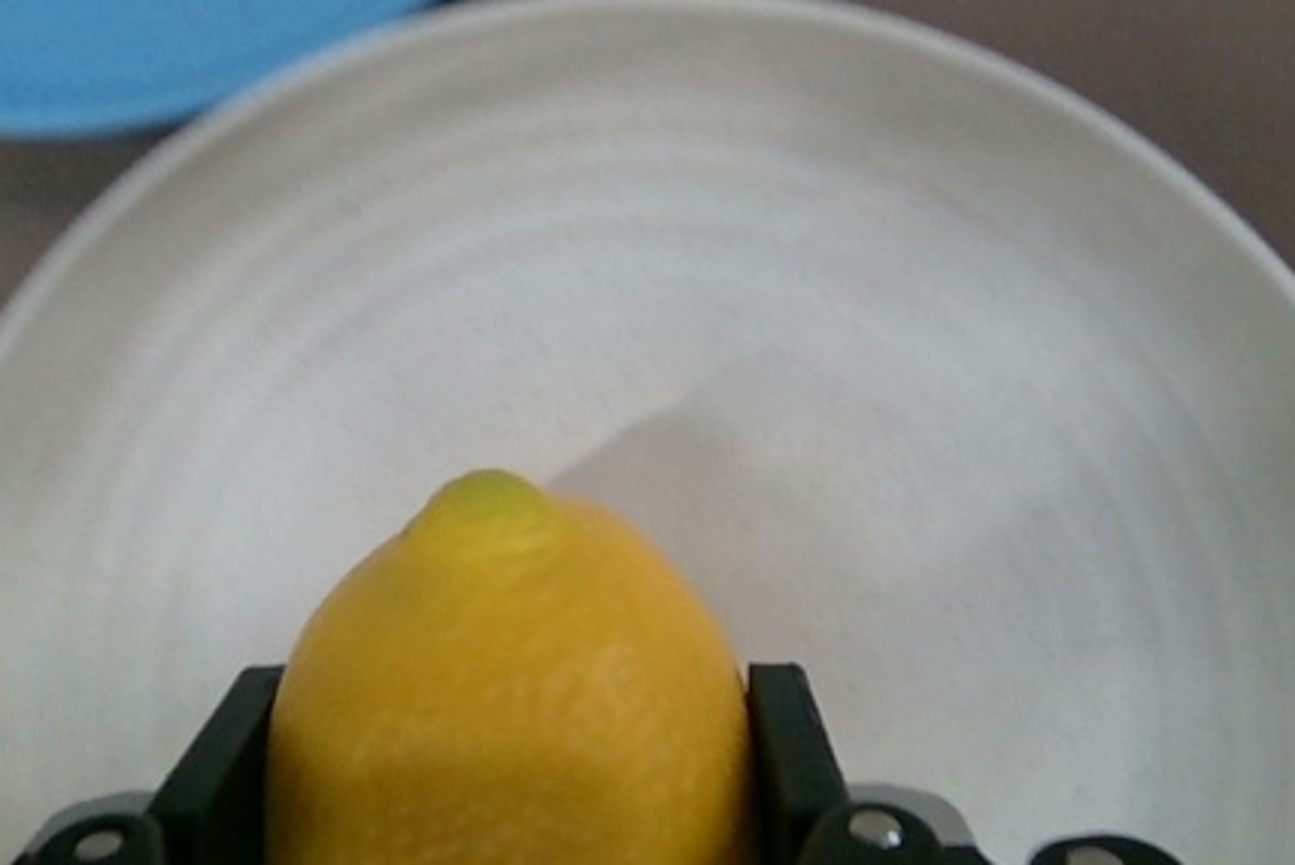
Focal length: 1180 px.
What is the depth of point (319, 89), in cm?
16.1
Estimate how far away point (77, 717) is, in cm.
18.3
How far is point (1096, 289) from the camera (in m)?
0.17
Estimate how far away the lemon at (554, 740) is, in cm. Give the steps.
Real size: about 5.4 cm
Opposite edges: (271, 740), (747, 740)
Size in pixels = 747 - 271 = 476 px
Depth = focal length * real size / size in pixels = 1180 * 5.4 / 476 = 13.4 cm
